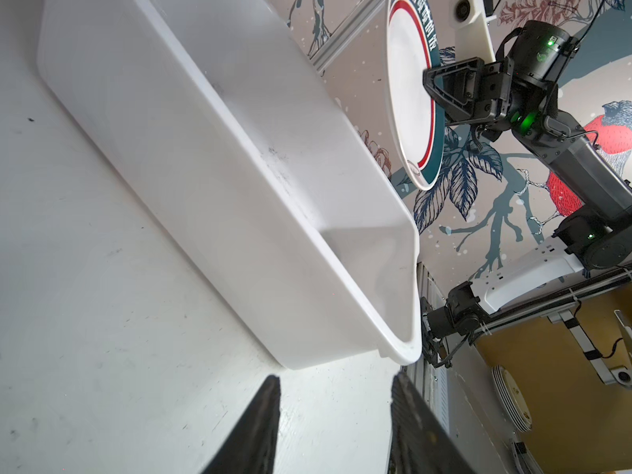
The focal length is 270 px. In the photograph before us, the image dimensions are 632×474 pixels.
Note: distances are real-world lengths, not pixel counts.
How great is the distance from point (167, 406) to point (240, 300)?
0.09 meters

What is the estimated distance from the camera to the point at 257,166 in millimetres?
178

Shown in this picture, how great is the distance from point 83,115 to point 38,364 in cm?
18.9

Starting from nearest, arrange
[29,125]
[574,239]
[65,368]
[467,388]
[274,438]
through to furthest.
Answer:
[274,438] → [65,368] → [29,125] → [574,239] → [467,388]

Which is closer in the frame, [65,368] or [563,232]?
[65,368]

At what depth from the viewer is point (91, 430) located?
17.9cm

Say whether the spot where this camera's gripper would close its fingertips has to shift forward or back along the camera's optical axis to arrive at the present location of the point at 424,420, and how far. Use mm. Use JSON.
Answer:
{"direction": "back", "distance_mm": 25}

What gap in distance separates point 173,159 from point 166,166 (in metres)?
0.01

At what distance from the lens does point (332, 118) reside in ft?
1.43

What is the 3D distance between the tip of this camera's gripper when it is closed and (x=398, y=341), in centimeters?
13.0

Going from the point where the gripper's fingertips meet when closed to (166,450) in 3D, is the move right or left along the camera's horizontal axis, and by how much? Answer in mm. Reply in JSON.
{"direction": "left", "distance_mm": 110}

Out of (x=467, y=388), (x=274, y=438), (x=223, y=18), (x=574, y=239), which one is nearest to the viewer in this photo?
(x=274, y=438)

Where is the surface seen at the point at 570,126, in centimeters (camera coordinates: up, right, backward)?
(14.8, 36.5, -35.2)

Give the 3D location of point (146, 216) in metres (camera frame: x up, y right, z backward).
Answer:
(0.019, -0.161, -0.269)

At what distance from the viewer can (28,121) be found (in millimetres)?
234

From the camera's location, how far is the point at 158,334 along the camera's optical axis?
23.0cm

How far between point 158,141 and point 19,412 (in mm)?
175

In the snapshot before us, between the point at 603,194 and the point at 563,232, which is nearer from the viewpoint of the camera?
the point at 603,194

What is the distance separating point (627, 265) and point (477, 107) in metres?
0.79

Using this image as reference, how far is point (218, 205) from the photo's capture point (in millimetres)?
218

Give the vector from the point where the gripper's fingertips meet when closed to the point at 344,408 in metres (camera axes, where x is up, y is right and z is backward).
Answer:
(-0.153, 0.030, -0.245)

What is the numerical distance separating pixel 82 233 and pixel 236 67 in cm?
34.2

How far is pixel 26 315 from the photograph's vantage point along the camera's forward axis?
0.597ft

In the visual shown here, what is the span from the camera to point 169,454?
0.20 metres

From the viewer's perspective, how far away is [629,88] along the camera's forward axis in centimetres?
57.6

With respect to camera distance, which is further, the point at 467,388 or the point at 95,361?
the point at 467,388

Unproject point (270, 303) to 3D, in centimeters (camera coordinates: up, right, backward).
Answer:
(-5.5, -4.0, -24.5)
